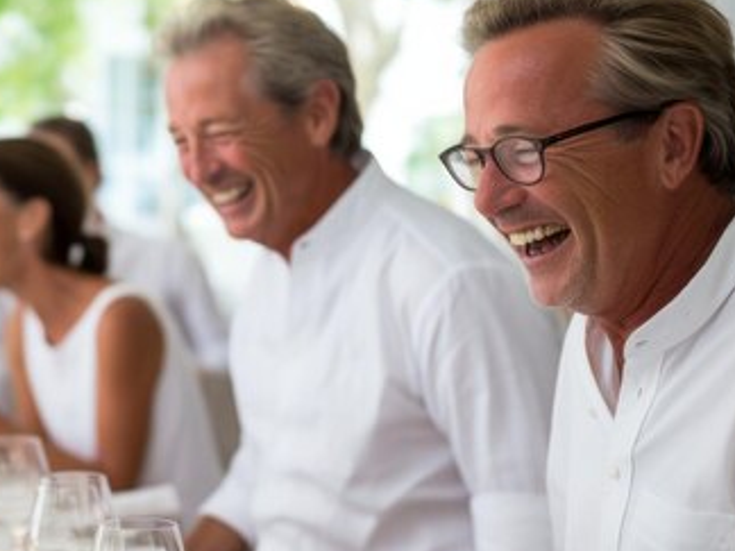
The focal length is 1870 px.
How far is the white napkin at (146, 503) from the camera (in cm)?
309.6
